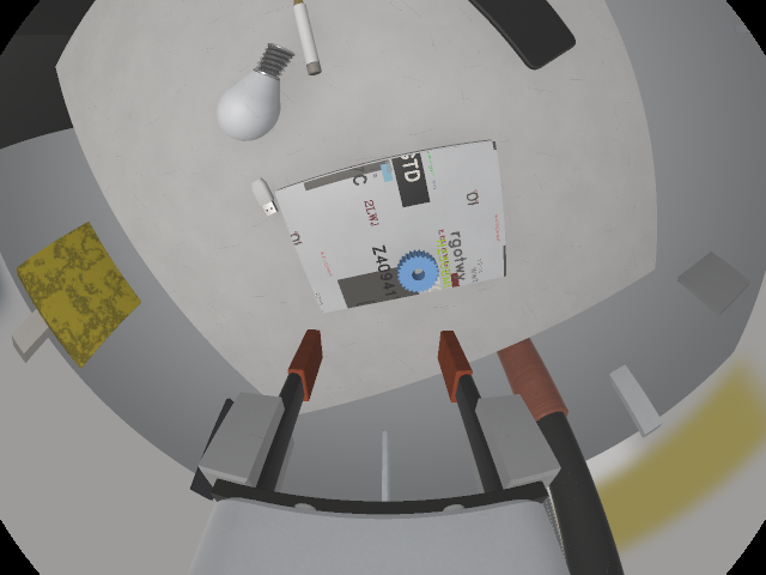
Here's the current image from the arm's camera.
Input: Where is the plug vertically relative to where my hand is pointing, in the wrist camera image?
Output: 7.8 cm up.
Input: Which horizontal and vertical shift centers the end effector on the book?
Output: 1.5 cm to the right / 5.3 cm up.
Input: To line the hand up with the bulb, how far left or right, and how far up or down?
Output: 9.2 cm to the left / 15.5 cm up.
